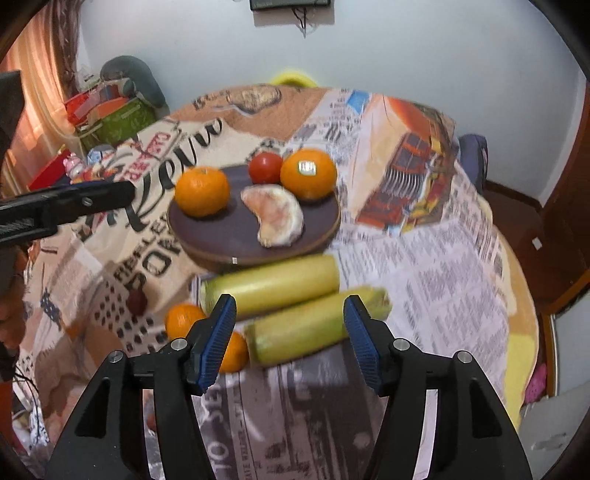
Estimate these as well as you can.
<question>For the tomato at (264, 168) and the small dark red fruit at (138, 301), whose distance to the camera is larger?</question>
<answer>tomato</answer>
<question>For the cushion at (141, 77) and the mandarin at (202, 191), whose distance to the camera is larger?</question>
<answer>cushion</answer>
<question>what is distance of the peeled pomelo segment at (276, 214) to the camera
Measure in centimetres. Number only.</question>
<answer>22.7</answer>
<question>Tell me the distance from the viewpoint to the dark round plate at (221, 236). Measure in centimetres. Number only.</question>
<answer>22.4</answer>
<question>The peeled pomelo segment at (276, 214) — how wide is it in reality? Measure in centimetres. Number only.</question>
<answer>4.6</answer>
